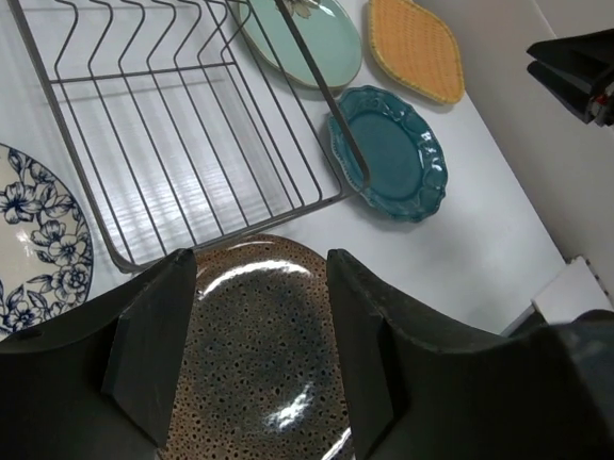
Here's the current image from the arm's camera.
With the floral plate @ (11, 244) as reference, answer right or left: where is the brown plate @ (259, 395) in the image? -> right
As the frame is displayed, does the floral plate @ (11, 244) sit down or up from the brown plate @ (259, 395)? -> up
